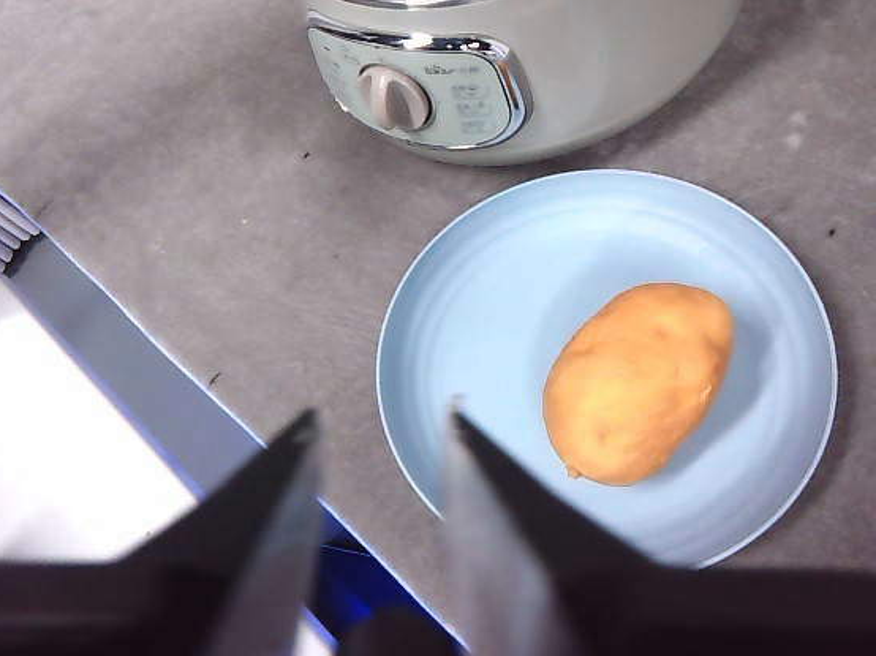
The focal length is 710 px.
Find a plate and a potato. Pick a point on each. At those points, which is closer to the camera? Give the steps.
Plate: pixel (494, 297), depth ≈ 37.4 cm
Potato: pixel (634, 381), depth ≈ 27.8 cm
Compare the depths: 27.8 < 37.4
Closer: potato
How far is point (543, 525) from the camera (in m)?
0.09
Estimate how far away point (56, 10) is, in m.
0.64
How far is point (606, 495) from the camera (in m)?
0.32
